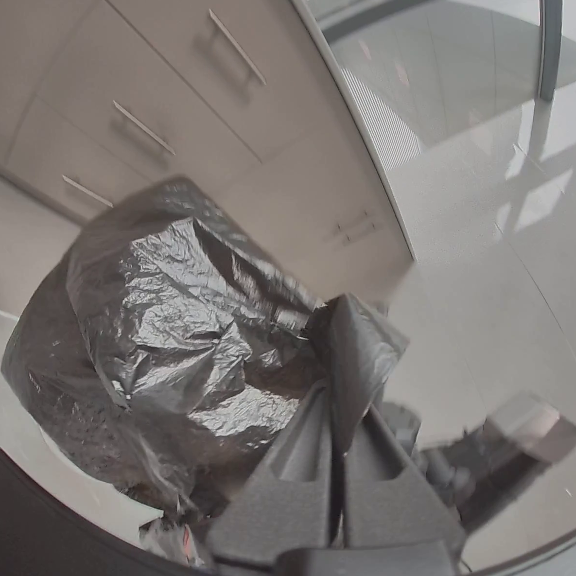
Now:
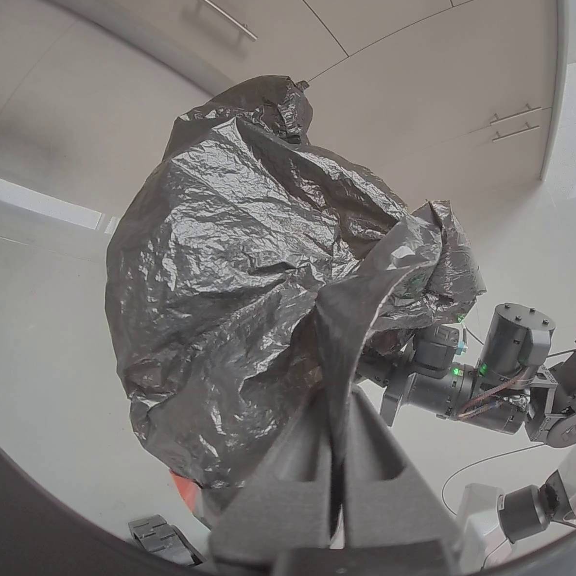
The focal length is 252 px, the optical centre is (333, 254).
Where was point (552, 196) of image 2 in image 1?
[425, 272]
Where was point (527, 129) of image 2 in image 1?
[373, 229]
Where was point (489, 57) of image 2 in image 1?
[310, 187]
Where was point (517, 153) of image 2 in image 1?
[378, 246]
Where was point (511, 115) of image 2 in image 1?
[354, 222]
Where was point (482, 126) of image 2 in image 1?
[331, 235]
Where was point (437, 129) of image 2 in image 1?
[291, 246]
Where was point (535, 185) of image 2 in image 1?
[409, 265]
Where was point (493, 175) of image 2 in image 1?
[364, 266]
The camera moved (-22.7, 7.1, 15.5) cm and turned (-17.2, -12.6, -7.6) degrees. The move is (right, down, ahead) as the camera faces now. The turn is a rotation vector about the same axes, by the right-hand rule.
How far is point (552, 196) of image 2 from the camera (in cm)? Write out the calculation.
In image 1: (425, 272)
Lens distortion: too large to triangulate
Estimated depth ≈ 77.7 cm
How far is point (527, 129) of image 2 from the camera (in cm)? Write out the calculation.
In image 1: (373, 229)
Lens distortion: too large to triangulate
Estimated depth ≈ 58.4 cm
